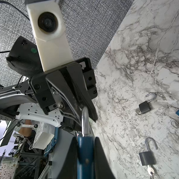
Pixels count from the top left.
Input: Is distance camera to the blue padlock seen at (86, 154) smaller than 7.2 in?
Output: Yes
Input: The spot at (43, 30) and the spot at (123, 168): which one is nearer to the camera?
Output: spot at (43, 30)
Input: Is it the spot at (156, 46) or the spot at (83, 120) that's closer to the camera?
Output: spot at (83, 120)
Input: How far away does the spot at (67, 111) sit from the point where this was shot, in inches? Round it.
Output: 6
Input: Tell me: the spot at (155, 67) or the spot at (123, 105), which is nearer the camera?
Output: spot at (155, 67)
Input: What's the distance between the blue padlock seen at (86, 154) and the spot at (156, 46), in inches? Round it.
Output: 17
